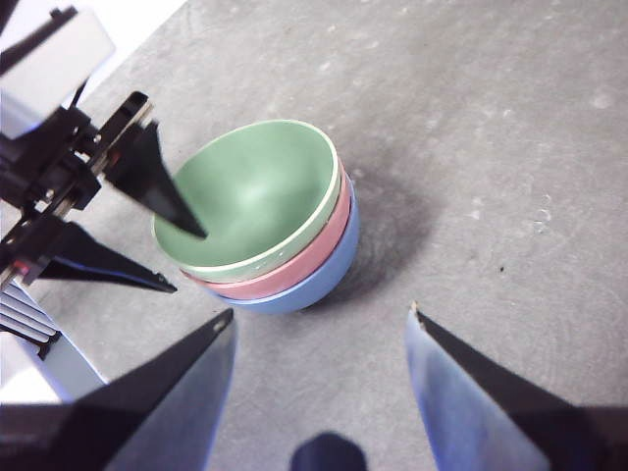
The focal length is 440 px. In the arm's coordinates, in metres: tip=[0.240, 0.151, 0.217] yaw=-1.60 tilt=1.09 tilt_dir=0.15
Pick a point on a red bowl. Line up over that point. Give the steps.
Red bowl: pixel (320, 244)
Spot straight below the gripper: (419, 467)
Error right in the image ≈ -0.035 m
Error up in the image ≈ 0.117 m
Image right, in the arm's axes = (cos(yaw), sin(yaw)) = (cos(-1.60), sin(-1.60)) = (-0.029, -1.000)
Image up, in the arm's axes = (-sin(yaw), cos(yaw)) = (1.000, -0.029)
Move = error right · image right + error up · image up = -0.035 · (-0.029, -1.000) + 0.117 · (1.000, -0.029) = (0.118, 0.032) m
New position = tip + move = (0.240, 0.151) + (0.118, 0.032) = (0.358, 0.183) m
Distance to move = √(0.118² + 0.032²) = 0.122 m
Lined up before the move (within 0.02 m)? 0.122 ≥ 0.02, so no
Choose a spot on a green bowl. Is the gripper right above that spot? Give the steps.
Green bowl: pixel (261, 192)
Spot straight below the gripper: (419, 467)
Error right in the image ≈ -0.103 m
Error up in the image ≈ 0.216 m
Image right, in the arm's axes = (cos(yaw), sin(yaw)) = (cos(-1.60), sin(-1.60)) = (-0.029, -1.000)
Image up, in the arm's axes = (-sin(yaw), cos(yaw)) = (1.000, -0.029)
Move = error right · image right + error up · image up = -0.103 · (-0.029, -1.000) + 0.216 · (1.000, -0.029) = (0.219, 0.097) m
New position = tip + move = (0.240, 0.151) + (0.219, 0.097) = (0.459, 0.248) m
Distance to move = √(0.219² + 0.097²) = 0.240 m
Lined up (within 0.02 m)? 0.240 ≥ 0.02, so no
